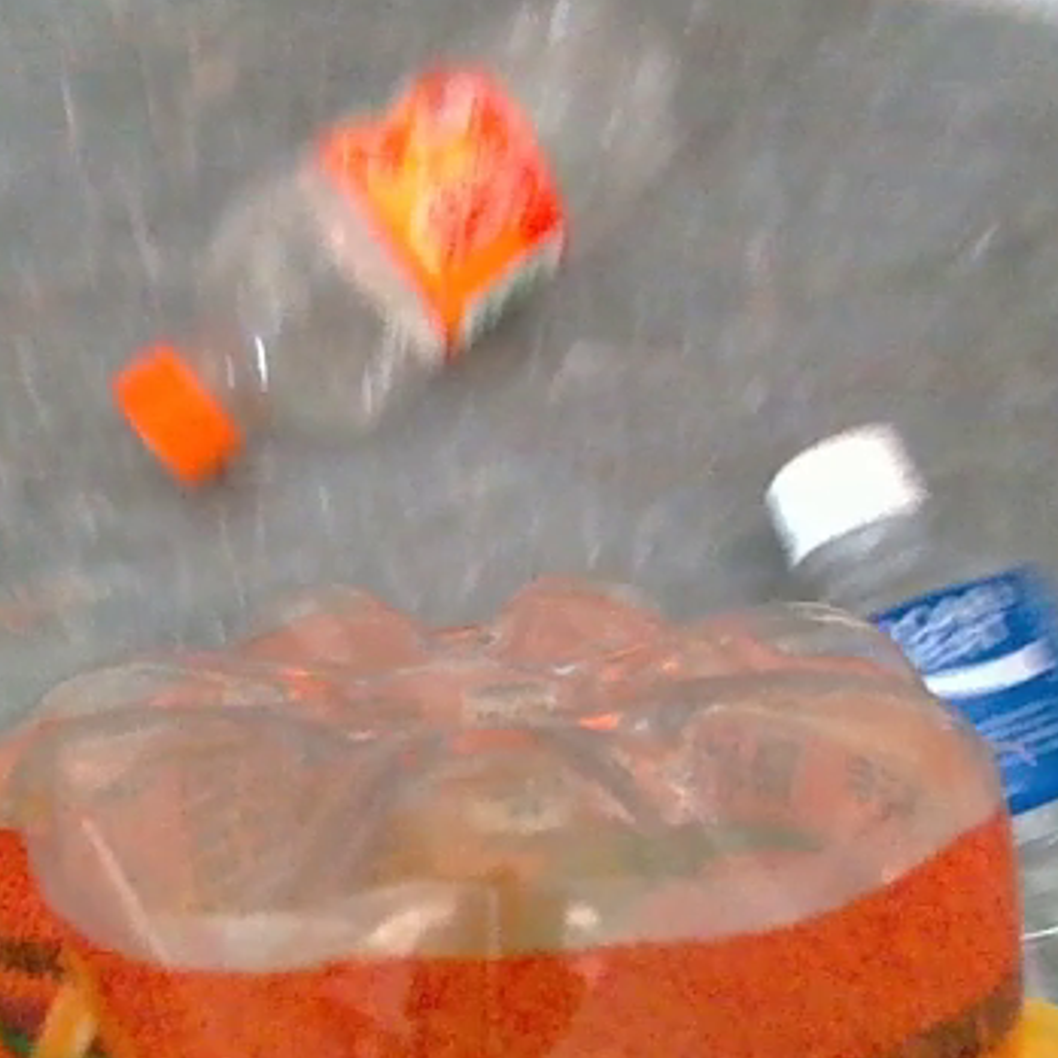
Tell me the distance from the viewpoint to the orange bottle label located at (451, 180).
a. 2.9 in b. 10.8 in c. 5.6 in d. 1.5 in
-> b.
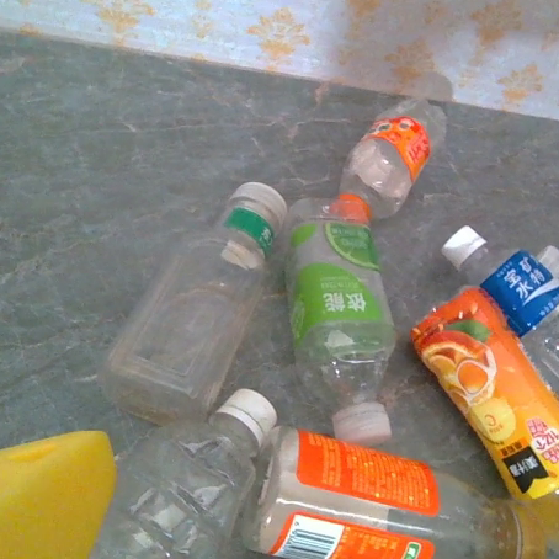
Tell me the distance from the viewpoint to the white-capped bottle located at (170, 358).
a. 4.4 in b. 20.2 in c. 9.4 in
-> c.
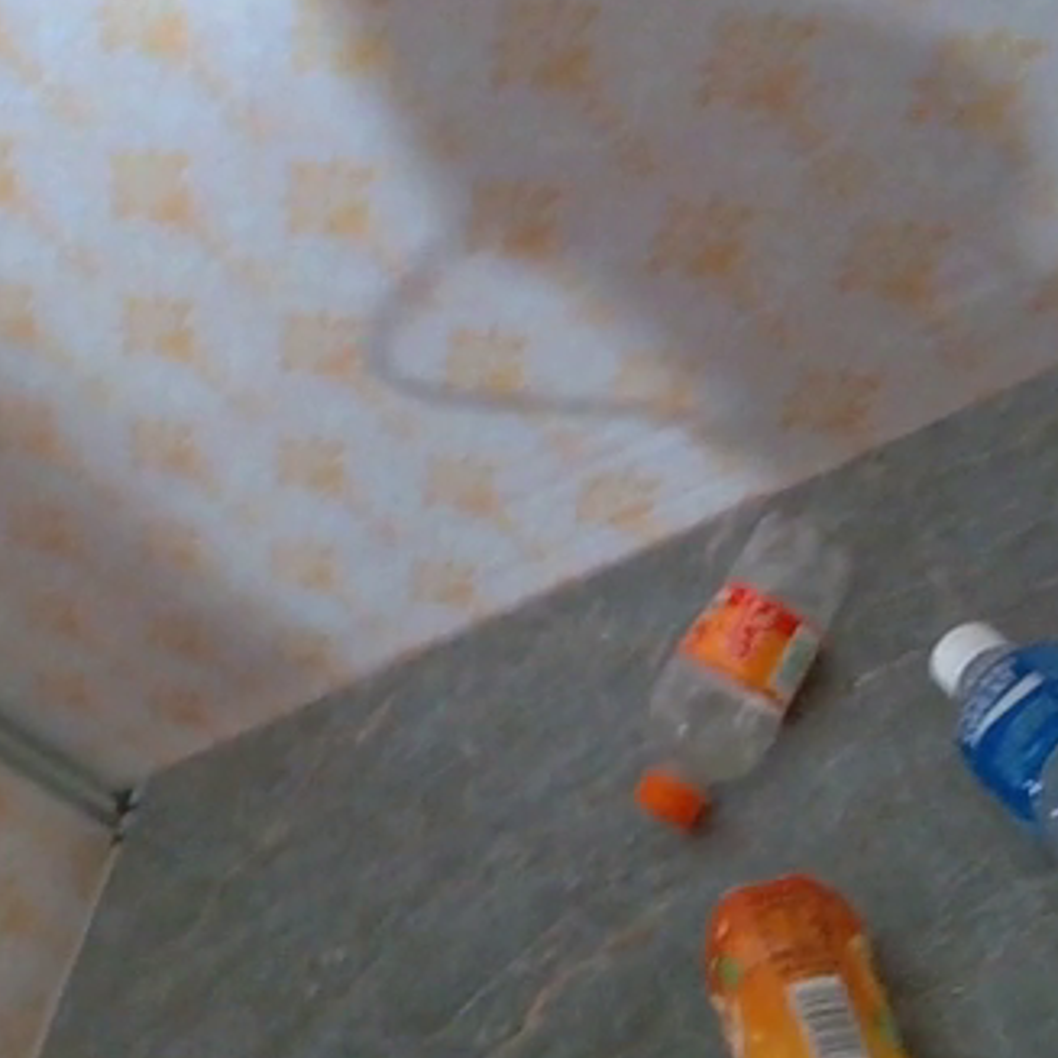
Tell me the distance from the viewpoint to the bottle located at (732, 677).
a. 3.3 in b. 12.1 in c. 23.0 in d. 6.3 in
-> c.
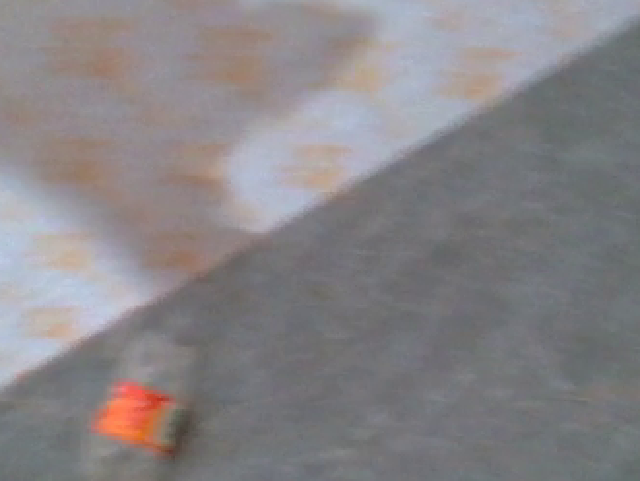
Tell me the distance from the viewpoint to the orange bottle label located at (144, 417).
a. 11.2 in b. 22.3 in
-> b.
